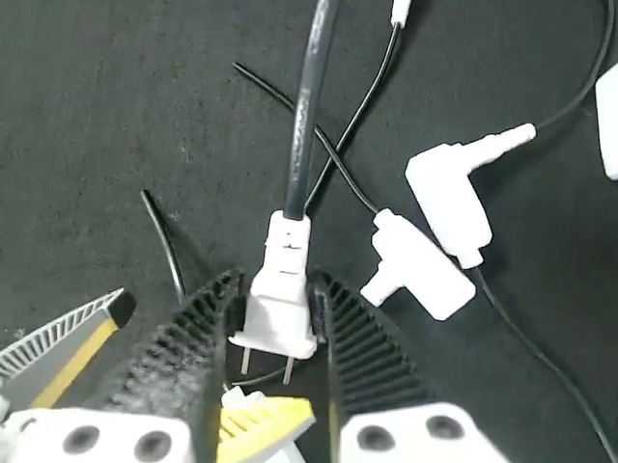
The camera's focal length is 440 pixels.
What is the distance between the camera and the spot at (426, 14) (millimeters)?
Around 236 mm
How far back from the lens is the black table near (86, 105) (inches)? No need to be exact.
Around 11 in
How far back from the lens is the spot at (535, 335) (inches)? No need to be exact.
Around 8 in
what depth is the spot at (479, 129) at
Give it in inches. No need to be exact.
Around 9 in
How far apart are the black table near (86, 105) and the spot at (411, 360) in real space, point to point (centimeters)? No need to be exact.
Around 28 cm
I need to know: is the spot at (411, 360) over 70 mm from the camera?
Yes
